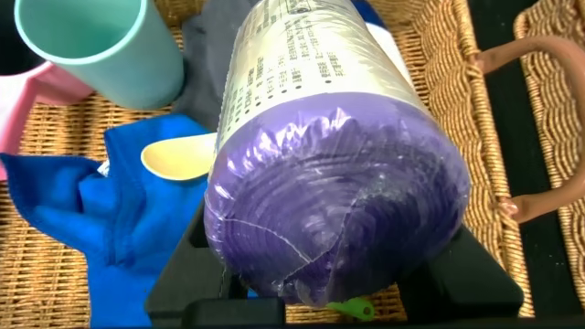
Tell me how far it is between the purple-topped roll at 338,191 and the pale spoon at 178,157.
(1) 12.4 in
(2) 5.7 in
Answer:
(2)
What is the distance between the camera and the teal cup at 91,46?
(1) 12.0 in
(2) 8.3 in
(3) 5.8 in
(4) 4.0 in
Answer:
(2)
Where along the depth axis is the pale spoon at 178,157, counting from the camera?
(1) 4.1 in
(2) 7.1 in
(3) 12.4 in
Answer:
(2)
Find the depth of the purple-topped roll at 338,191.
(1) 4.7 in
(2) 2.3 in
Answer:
(2)
